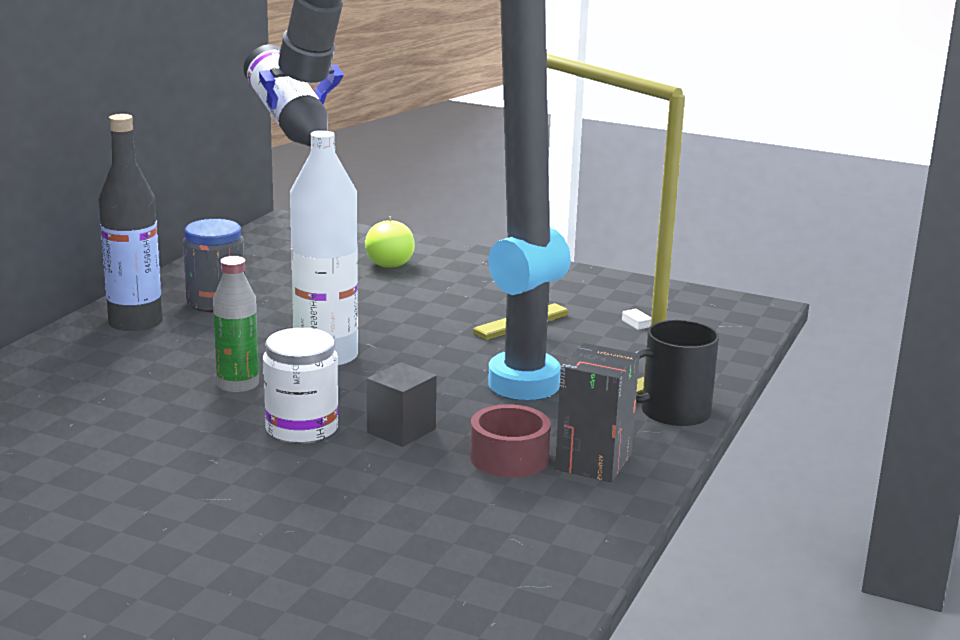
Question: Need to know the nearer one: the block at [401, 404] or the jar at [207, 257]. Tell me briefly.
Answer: Looks like the block.

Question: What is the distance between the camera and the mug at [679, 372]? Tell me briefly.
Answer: Close to 1.71 m.

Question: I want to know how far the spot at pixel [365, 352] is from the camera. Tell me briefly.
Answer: The camera is 1.91 m from the spot at pixel [365, 352].

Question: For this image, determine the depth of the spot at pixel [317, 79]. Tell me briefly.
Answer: About 1.95 m from the camera.

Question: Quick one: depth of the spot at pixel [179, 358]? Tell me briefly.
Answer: Maybe 1.88 m.

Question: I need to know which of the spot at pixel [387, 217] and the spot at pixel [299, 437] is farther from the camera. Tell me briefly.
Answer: It would be the spot at pixel [387, 217].

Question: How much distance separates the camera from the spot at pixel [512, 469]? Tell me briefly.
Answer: 1.59 m, roughly.

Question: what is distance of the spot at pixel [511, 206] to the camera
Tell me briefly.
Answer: Depth: 1.72 m.

